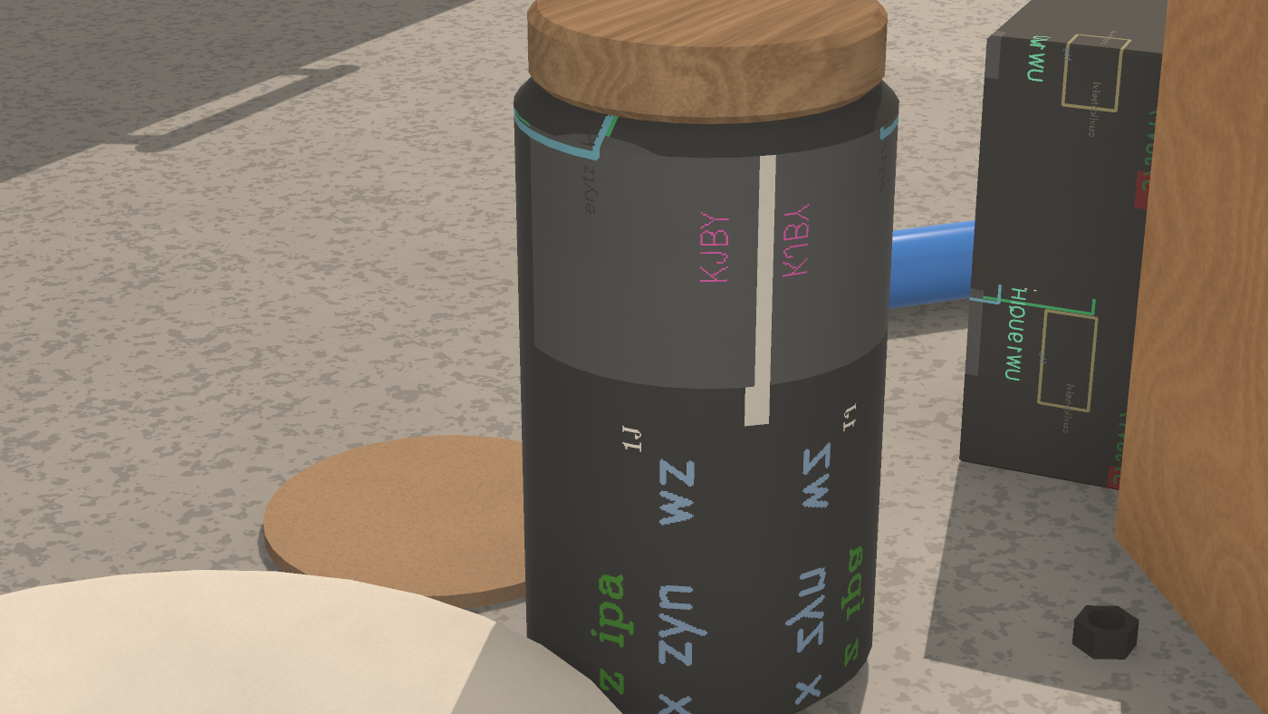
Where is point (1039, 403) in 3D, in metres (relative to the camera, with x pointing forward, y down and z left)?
(0.559, 0.012, -0.107)

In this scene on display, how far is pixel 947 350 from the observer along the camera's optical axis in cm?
64.7

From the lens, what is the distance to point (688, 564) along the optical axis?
0.432m

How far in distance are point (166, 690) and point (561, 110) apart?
0.155 meters

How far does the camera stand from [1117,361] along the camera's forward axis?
21.50 inches

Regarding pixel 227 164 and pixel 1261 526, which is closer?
pixel 1261 526

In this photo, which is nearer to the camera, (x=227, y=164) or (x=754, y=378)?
(x=754, y=378)

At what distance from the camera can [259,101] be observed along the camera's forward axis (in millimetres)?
895

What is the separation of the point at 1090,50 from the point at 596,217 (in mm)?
169

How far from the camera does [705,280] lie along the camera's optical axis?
40.8 centimetres

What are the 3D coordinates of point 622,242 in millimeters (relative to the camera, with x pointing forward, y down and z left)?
(409, -22, 2)

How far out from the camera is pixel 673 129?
401mm

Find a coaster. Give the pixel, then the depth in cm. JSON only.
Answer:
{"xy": [408, 518], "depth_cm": 53.7}

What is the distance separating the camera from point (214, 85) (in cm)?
91.7

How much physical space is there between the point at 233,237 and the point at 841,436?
14.24 inches

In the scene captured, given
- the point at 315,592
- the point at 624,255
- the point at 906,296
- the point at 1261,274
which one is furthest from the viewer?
the point at 906,296

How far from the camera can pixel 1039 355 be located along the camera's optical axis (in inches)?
21.83

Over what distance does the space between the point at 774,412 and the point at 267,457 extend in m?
0.204
